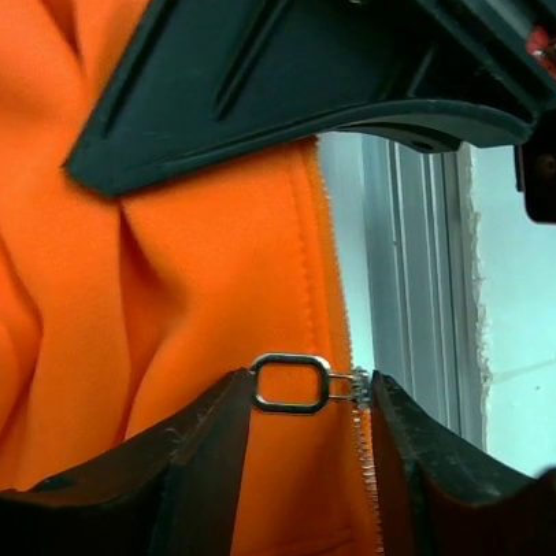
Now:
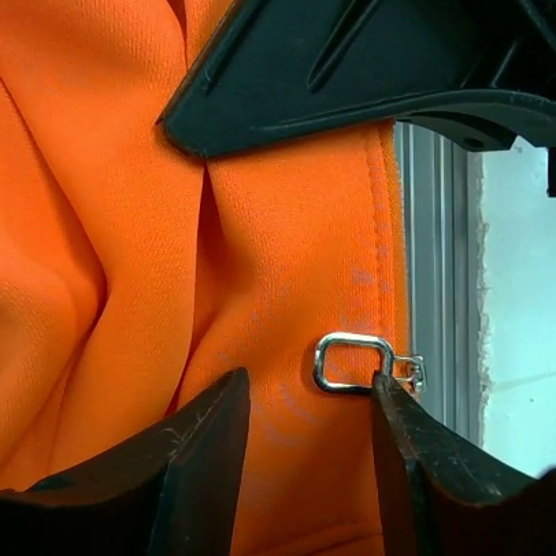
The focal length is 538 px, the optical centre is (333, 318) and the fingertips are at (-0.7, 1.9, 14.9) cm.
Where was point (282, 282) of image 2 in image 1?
[213, 308]
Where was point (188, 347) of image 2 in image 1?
[127, 378]
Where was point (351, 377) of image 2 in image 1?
[287, 396]
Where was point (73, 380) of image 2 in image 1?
[26, 413]
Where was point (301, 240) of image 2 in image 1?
[227, 266]
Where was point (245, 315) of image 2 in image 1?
[182, 342]
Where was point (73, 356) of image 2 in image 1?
[22, 391]
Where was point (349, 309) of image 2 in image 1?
[281, 329]
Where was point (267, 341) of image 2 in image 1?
[207, 365]
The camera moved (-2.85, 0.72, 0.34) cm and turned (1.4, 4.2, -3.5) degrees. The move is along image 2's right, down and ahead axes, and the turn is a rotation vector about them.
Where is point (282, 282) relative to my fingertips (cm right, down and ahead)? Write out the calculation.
Same point in image 1: (213, 308)
Lens distortion: small
Without the rotation = (213, 308) rotated by (-1.4, -4.2, 3.5) degrees = (171, 312)
Shift in x = 171 − 282 = -111 px
Pixels from centre = 171 − 333 = -162 px
Depth = (focal length × move right − pixels from centre × move ahead) / shift = (538 × (-2.85) − (-162) × 0.34) / (-111) = (-1533.3 − (-55.08)) / (-111) = -1478.22 / (-111) = 13.3 cm
Right of the camera = (x − centre x) × depth / focal length = (282 − 333) × 13.3 / 538 = -1.3 cm
Down from the camera = (y − centre y) × depth / focal length = (282 − 318) × 13.3 / 538 = -0.9 cm
Offset = (right, down, depth) − fingertips = (-1.3, -0.9, 13.3) − (-0.7, 1.9, 14.9) = (-0.6, -2.8, -1.6) cm
Between the fingers? no
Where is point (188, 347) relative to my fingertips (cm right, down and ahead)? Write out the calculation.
Same point in image 1: (127, 378)
Lens distortion: small
Without the rotation = (127, 378) rotated by (-1.4, -4.2, 3.5) degrees = (76, 379)
Shift in x = 76 − 188 = -112 px
Pixels from centre = 76 − 333 = -257 px
Depth = (focal length × move right − pixels from centre × move ahead) / shift = (538 × (-2.85) − (-257) × 0.34) / (-112) = (-1533.3 − (-87.38)) / (-112) = -1445.92 / (-112) = 12.9 cm
Right of the camera = (x − centre x) × depth / focal length = (188 − 333) × 12.9 / 538 = -3.5 cm
Down from the camera = (y − centre y) × depth / focal length = (347 − 318) × 12.9 / 538 = 0.7 cm
Offset = (right, down, depth) − fingertips = (-3.5, 0.7, 12.9) − (-0.7, 1.9, 14.9) = (-2.8, -1.2, -2.0) cm
Between the fingers? no
